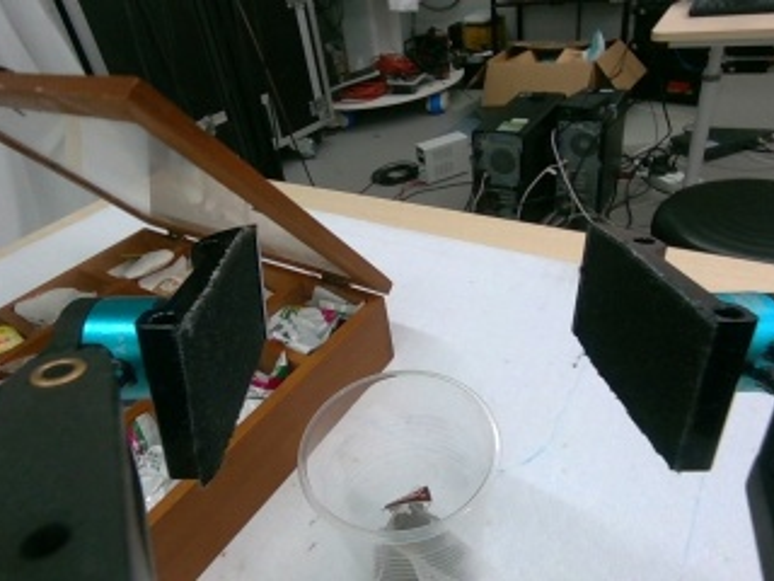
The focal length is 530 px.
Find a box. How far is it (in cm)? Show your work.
Pixel: (538, 66)
Edges: (484, 78), (635, 58)
Apparent size = sqrt((635 - 484)^2 + (78 - 58)^2) = 152 px
Actual size ≈ 68.5 cm
Distance = focal length * actual size / apparent size = 530 * 68.5 / 152 = 238.8 cm
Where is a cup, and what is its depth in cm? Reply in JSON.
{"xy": [400, 451], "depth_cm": 22.1}
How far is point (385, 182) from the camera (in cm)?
226.7
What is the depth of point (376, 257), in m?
0.461
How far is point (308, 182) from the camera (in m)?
2.438
